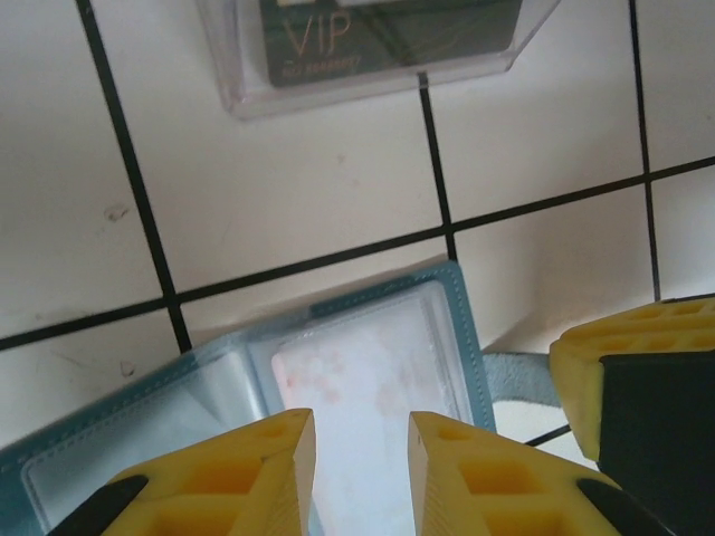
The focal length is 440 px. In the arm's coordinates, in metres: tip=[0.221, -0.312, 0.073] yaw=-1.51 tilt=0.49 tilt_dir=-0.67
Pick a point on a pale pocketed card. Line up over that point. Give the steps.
Pale pocketed card: at (369, 370)
Spot straight below the gripper: (305, 359)
Offset right in the picture ≈ 0.022 m
Offset up in the picture ≈ -0.006 m
Picture right, in the arm's axes = (cos(yaw), sin(yaw)) = (cos(-1.51), sin(-1.51)) = (0.061, -0.998)
Picture up, in the arm's axes = (-sin(yaw), cos(yaw)) = (0.998, 0.061)
Move = offset right * picture right + offset up * picture up = 0.022 * (0.061, -0.998) + (-0.006) * (0.998, 0.061) = (-0.005, -0.022) m
Goal = tip + move = (0.221, -0.312) + (-0.005, -0.022) = (0.216, -0.334) m
Distance to move = sqrt((-0.005)^2 + (-0.022)^2) = 0.023 m
Lined up before the move (within 0.02 m)? 0.023 >= 0.02, so no
